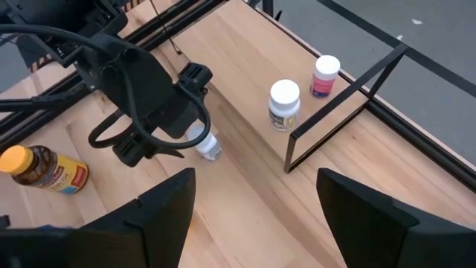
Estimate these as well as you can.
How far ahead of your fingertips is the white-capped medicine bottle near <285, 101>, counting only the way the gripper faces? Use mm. 258 millimeters
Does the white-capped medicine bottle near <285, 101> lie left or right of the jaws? right
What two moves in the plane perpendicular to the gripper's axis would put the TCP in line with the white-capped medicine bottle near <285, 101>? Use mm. 62 millimeters to the right, then 23 millimeters down
